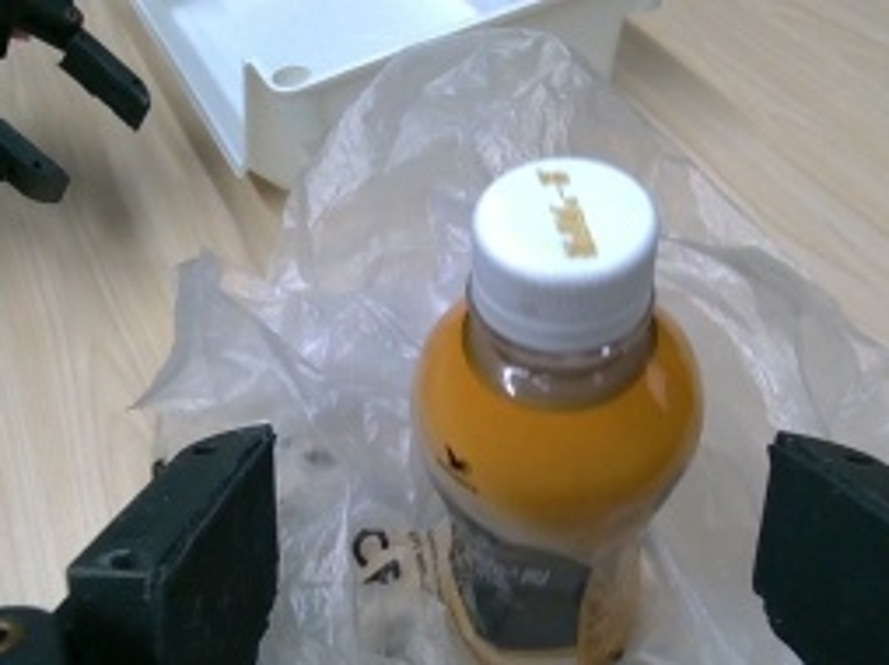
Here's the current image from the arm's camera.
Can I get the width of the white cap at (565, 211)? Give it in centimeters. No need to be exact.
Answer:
3 centimeters
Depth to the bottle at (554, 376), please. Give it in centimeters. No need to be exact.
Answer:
13 centimeters
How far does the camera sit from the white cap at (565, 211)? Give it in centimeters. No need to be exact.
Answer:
12 centimeters
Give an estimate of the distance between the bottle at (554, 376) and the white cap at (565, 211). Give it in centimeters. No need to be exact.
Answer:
3 centimeters
